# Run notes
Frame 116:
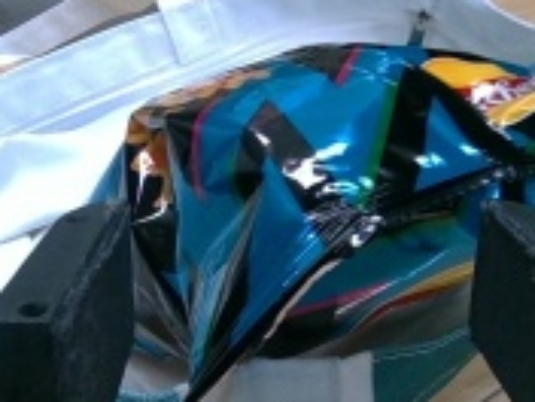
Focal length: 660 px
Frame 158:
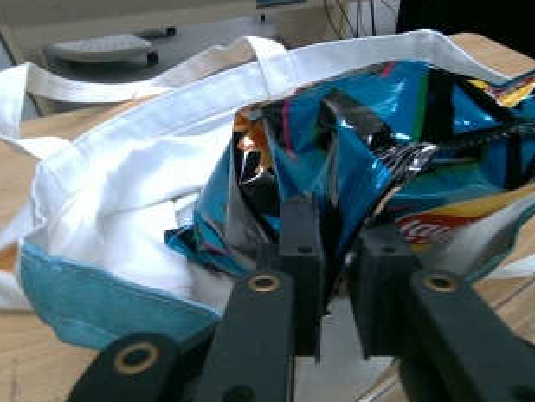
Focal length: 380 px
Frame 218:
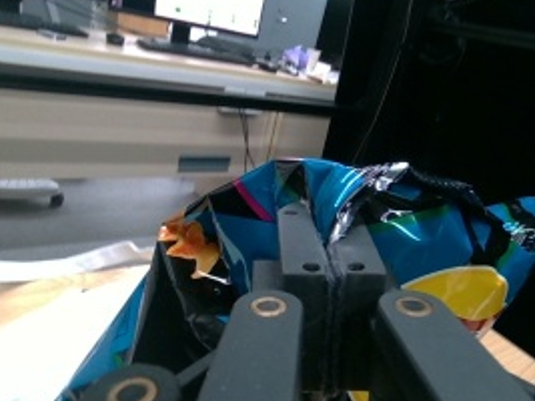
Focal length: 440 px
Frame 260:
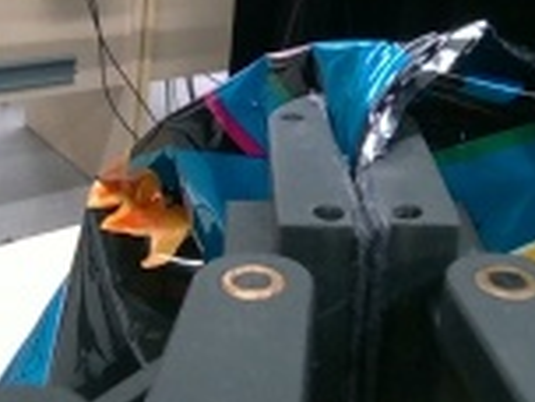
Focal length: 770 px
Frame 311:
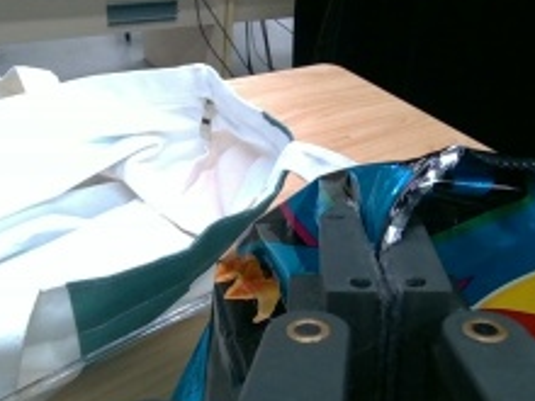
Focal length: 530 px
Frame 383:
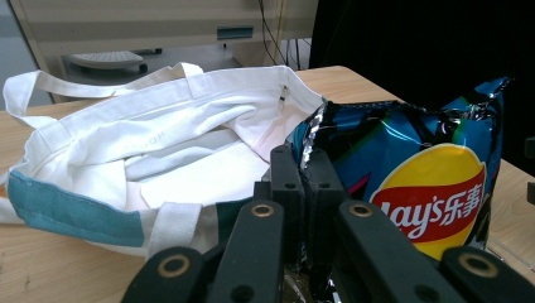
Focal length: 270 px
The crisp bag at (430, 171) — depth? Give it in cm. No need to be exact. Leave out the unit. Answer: 11
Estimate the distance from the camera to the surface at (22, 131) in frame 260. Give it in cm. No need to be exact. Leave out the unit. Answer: 220
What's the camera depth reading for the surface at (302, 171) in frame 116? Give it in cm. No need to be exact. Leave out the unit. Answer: 12
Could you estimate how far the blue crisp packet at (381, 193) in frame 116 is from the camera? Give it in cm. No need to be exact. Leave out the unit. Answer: 12
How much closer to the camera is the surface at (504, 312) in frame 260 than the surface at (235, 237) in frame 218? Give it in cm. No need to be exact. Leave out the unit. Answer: 7
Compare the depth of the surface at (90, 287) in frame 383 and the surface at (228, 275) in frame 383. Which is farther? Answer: surface at (90, 287) in frame 383
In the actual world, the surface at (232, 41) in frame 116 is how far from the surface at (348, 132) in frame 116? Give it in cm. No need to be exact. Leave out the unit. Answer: 22
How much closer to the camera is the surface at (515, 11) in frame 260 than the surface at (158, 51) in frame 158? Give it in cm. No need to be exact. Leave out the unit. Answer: 50
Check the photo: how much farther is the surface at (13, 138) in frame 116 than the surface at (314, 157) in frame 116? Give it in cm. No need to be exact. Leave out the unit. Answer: 18
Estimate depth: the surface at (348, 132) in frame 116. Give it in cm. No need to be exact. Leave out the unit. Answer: 13
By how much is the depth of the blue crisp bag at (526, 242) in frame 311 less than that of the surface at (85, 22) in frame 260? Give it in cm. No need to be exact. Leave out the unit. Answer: 151
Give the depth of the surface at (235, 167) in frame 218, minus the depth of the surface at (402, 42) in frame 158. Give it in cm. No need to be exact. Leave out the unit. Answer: 145
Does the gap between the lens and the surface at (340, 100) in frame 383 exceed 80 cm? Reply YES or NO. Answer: NO.
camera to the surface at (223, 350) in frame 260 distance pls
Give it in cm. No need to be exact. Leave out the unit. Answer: 6
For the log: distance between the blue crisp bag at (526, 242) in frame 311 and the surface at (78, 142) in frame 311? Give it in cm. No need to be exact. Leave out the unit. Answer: 36
